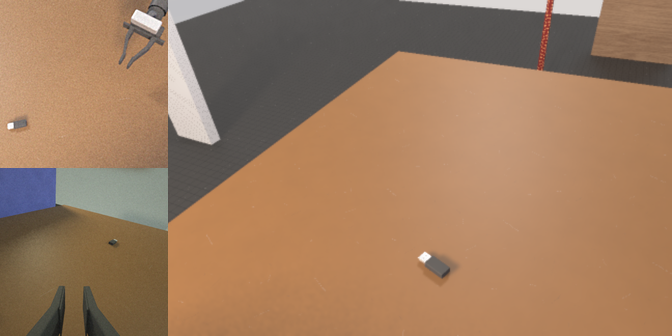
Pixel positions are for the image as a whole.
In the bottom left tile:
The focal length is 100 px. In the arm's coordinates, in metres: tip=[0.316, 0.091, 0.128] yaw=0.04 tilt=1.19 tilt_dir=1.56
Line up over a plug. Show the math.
Plug: at (112, 242)
Where the gripper would land if it went straight down: (67, 323)
Offset right in the image ≈ 0.136 m
Offset up in the image ≈ 0.236 m
Image right, in the arm's axes = (cos(yaw), sin(yaw)) = (cos(0.04), sin(0.04)) = (0.999, 0.040)
Image up, in the arm's axes = (-sin(yaw), cos(yaw)) = (-0.040, 0.999)
Move = offset right × image right + offset up × image up = 0.136 × (0.999, 0.040) + 0.236 × (-0.040, 0.999) = (0.126, 0.241) m
Goal = tip + move = (0.316, 0.091) + (0.126, 0.241) = (0.442, 0.332) m
Distance to move = √(0.126² + 0.241²) = 0.272 m
Lined up already (within 0.02 m)? 0.272 ≥ 0.02, so no
